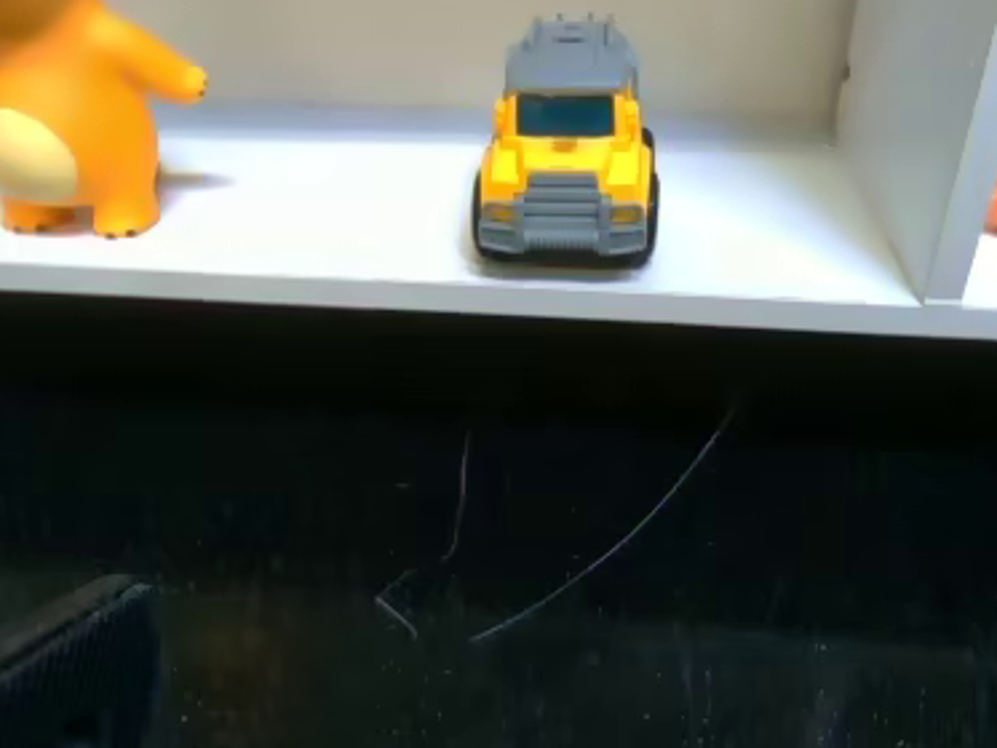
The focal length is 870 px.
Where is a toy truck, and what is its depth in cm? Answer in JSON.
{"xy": [565, 185], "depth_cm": 27.4}
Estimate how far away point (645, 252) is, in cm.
29.6
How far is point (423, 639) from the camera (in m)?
0.283
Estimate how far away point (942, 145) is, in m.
0.272
